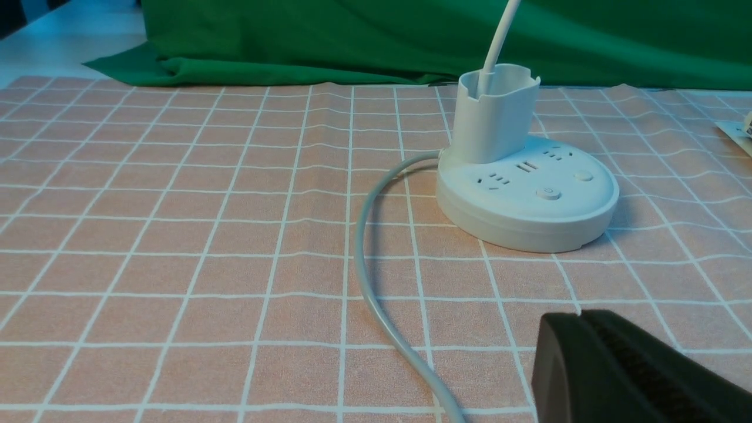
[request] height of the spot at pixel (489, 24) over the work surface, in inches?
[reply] 2.6
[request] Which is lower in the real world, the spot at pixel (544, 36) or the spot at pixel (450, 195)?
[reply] spot at pixel (450, 195)
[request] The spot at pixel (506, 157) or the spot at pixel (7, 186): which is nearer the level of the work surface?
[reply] spot at pixel (7, 186)
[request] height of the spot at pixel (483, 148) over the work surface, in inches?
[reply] 1.7
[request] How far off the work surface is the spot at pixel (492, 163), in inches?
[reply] 1.2
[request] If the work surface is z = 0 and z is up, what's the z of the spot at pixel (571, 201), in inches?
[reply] 1.2
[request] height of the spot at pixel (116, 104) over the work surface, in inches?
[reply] 0.0
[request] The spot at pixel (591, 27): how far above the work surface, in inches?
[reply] 2.6
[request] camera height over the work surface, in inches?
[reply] 9.1
